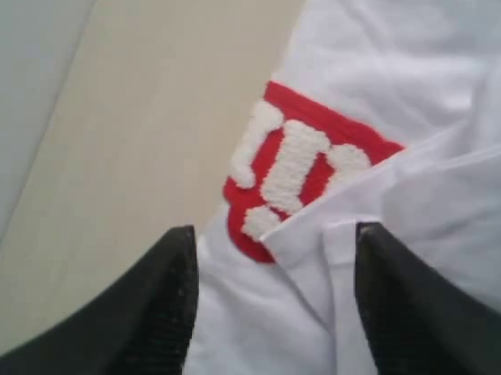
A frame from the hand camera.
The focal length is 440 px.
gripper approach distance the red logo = 4.0 inches
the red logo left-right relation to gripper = right
